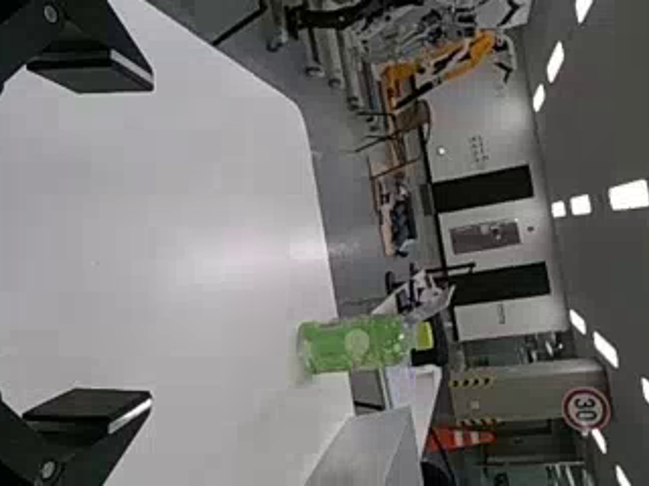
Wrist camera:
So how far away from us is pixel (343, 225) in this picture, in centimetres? 378.8 centimetres.
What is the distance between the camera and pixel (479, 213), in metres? 7.824 metres.
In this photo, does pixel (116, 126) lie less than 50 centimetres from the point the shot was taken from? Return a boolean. True
